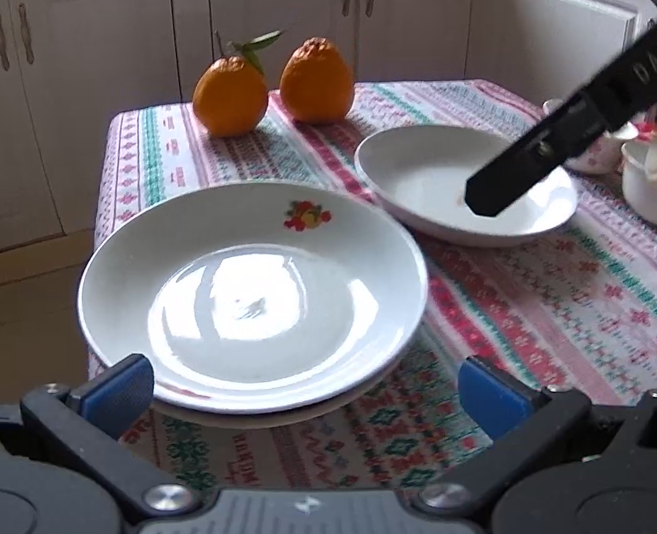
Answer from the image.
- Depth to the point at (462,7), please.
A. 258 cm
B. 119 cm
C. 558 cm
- B. 119 cm
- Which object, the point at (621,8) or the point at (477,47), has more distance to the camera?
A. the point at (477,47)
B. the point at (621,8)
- A. the point at (477,47)
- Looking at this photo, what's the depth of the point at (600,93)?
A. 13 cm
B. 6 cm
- A. 13 cm
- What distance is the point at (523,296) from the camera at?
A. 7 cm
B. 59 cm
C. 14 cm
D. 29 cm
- D. 29 cm
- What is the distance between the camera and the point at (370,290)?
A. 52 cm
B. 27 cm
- B. 27 cm
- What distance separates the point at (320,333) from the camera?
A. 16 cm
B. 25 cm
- B. 25 cm
